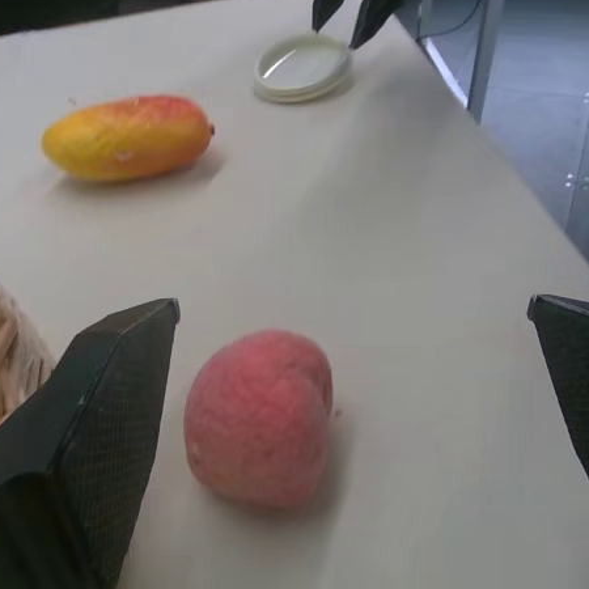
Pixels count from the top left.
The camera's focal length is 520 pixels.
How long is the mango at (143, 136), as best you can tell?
4.2 in

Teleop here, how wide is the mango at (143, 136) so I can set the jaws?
2.0 in

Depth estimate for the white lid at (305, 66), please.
17.5 in

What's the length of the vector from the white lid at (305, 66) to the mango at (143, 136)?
7.1 in

